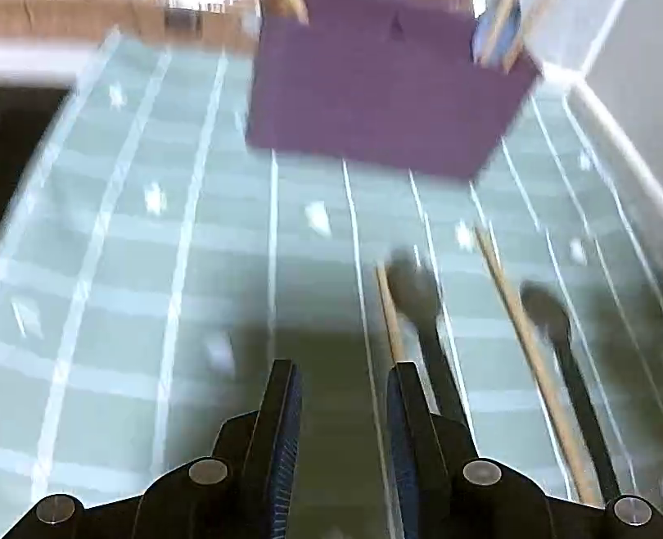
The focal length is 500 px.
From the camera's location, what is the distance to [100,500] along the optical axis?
17.5 centimetres

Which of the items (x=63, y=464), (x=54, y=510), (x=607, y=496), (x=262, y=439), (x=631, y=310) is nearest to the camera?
(x=54, y=510)

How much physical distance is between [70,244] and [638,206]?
1.351 ft

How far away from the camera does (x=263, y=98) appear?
30.5 centimetres

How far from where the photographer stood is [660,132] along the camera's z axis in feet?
1.141

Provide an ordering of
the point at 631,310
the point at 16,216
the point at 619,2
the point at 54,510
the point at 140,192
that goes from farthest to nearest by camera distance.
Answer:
1. the point at 619,2
2. the point at 631,310
3. the point at 140,192
4. the point at 16,216
5. the point at 54,510

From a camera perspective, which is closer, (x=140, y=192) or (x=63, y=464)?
(x=63, y=464)

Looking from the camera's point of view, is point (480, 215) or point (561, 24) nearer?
point (480, 215)

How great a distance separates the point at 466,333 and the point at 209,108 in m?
0.244

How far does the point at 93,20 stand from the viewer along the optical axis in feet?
1.199

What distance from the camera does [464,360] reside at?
265 mm

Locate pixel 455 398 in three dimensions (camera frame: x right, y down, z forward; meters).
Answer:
(0.063, 0.066, 0.246)

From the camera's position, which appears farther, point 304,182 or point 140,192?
point 304,182

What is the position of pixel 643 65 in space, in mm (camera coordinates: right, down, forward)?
(282, -181, 363)

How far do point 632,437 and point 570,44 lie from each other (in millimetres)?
373

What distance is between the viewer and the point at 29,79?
1.085 feet

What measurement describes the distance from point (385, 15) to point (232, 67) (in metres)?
0.143

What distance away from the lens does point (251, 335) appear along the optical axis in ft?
0.808

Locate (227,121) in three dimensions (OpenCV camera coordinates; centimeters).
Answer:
(-7.6, -10.8, 35.3)

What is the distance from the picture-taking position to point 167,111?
0.342m

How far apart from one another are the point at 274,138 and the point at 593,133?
302 mm

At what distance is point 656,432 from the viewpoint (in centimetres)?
25.6

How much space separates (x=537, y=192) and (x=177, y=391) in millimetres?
315
